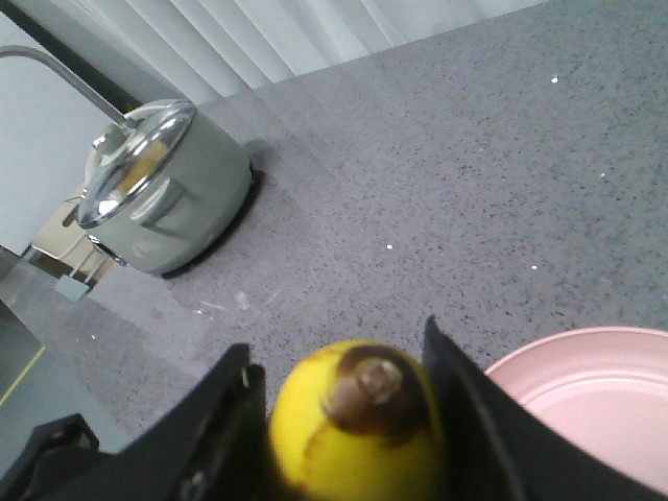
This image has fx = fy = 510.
(1) How far does the camera sit from pixel (147, 371)?
Solution: about 0.645 metres
(2) Pixel (552, 80) is it farther from camera than pixel (649, 289)? Return a boolean.
Solution: true
(3) Which has the larger distance to the camera, pixel (161, 74) or pixel (651, 189)?
Solution: pixel (161, 74)
(4) How far is pixel (563, 62) from where the picture was taken?
Solution: about 0.509 metres
(5) distance camera pixel (235, 207)
Solution: about 0.729 metres
